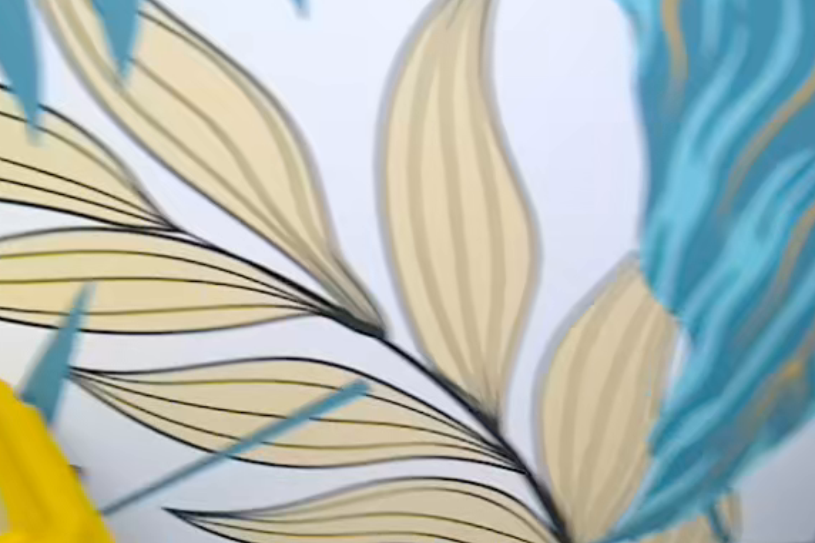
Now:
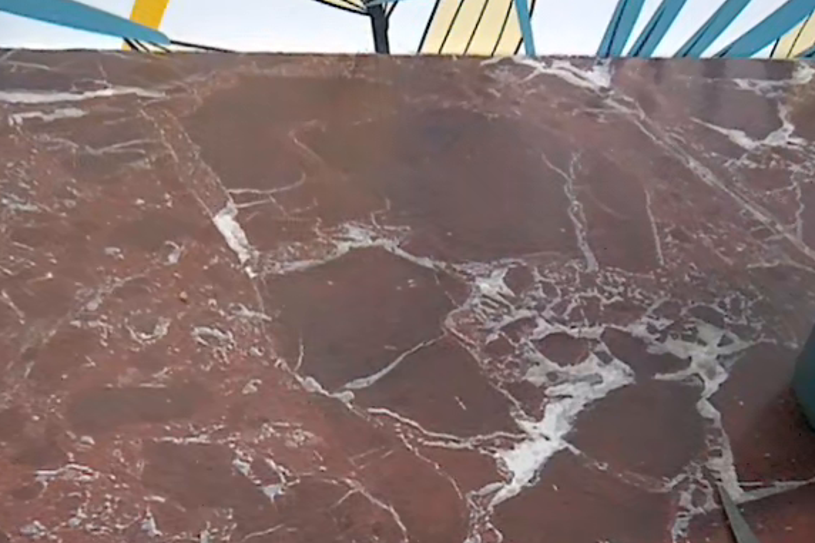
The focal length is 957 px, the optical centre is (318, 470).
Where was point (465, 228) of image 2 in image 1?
out of view
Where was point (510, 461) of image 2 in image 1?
out of view
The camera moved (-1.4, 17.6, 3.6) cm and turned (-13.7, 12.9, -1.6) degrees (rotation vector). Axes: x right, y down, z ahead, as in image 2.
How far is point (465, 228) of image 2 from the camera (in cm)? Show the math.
In image 1: out of view, so can't triangulate
Depth by eye ~ 46.6 cm
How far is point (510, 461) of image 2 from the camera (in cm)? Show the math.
In image 1: out of view, so can't triangulate
Depth by eye ~ 36.7 cm
